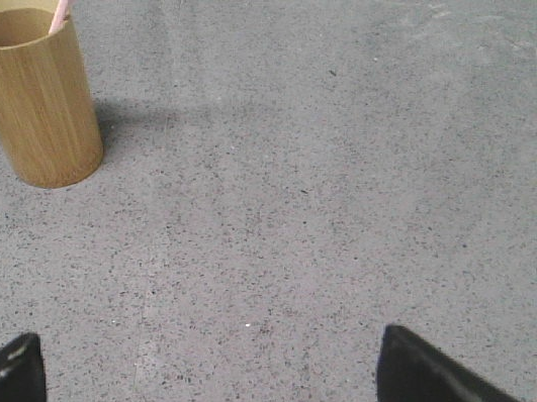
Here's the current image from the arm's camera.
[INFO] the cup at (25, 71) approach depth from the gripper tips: 247 mm.
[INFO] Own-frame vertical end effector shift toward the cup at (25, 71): Up.
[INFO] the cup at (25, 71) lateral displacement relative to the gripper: Left 126 mm.
